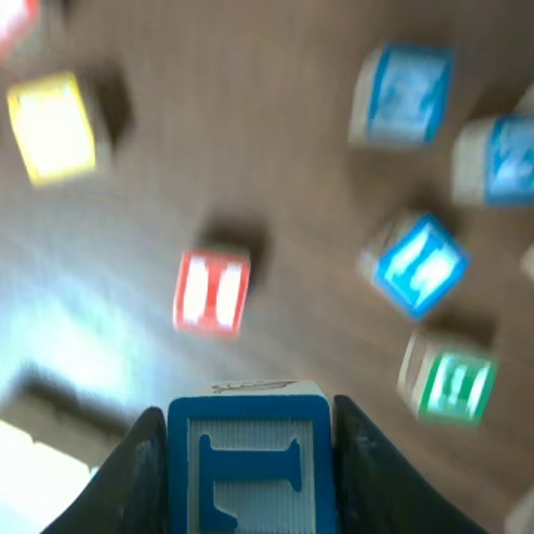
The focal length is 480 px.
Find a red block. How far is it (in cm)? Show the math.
Location: (215, 272)
Edges: (176, 286), (245, 296)
Span in the image = √((245 - 176)² + (296 - 286)²) = 70 px
Real span ≈ 3.0 cm
Depth = focal length × real span / span in the image = 480 × 3.0 / 70 = 20.6 cm
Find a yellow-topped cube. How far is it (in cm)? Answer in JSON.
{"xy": [54, 110], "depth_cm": 19.8}
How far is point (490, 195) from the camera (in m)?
0.204
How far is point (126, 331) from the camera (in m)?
0.247
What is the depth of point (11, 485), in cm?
23.0
